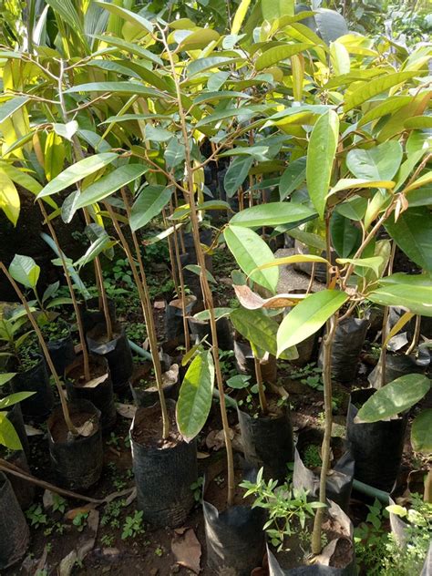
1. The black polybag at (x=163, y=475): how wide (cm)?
roughly 12 cm
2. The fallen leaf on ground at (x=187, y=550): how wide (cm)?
roughly 5 cm
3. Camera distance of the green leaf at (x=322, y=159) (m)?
roughly 0.81 m
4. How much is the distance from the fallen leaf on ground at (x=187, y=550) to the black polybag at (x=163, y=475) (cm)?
roughly 15 cm
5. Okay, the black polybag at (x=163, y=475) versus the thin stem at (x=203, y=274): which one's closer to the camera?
the thin stem
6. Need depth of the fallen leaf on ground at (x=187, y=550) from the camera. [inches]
roughly 52 in
